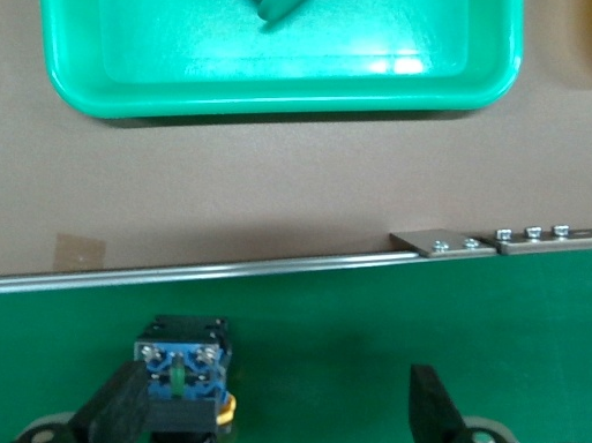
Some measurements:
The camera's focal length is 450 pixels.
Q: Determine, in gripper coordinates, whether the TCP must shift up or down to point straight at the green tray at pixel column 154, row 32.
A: up
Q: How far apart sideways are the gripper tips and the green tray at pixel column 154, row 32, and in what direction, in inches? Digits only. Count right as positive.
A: -3.1
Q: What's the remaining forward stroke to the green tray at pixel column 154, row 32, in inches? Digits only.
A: 4.3
